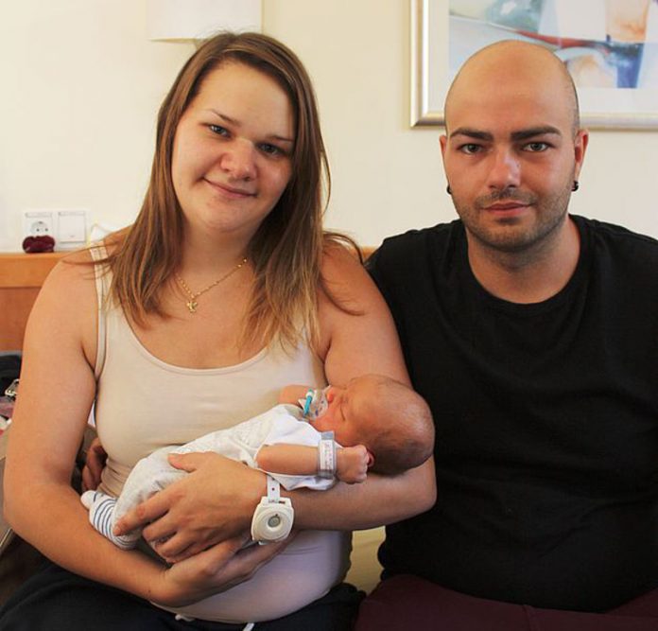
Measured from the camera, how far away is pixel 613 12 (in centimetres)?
236

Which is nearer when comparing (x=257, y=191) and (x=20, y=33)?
(x=257, y=191)

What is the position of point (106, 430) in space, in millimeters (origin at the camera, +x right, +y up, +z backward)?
(-383, -198, -1299)

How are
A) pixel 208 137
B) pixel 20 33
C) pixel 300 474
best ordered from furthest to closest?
pixel 20 33, pixel 208 137, pixel 300 474

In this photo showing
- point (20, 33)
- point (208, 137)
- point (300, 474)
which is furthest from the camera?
point (20, 33)

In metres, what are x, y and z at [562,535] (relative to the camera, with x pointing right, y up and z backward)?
(0.40, -0.38, -1.31)

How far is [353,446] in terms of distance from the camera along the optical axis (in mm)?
1161

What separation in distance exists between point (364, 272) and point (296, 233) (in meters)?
0.15

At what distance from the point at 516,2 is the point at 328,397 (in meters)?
1.65

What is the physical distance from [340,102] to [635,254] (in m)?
1.22

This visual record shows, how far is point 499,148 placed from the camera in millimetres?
1312

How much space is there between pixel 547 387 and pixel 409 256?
0.36 meters

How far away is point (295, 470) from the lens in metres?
1.08

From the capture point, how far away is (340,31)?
230cm

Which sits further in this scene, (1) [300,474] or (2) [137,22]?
(2) [137,22]

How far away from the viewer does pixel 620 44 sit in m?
2.38

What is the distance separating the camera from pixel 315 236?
55.9 inches

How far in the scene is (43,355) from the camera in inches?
51.1

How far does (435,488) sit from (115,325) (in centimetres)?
62

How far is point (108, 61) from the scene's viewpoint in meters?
2.25

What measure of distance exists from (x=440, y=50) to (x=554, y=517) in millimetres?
1527

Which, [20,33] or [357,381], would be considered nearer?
[357,381]

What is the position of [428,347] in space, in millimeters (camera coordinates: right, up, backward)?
(185, -60, -1400)
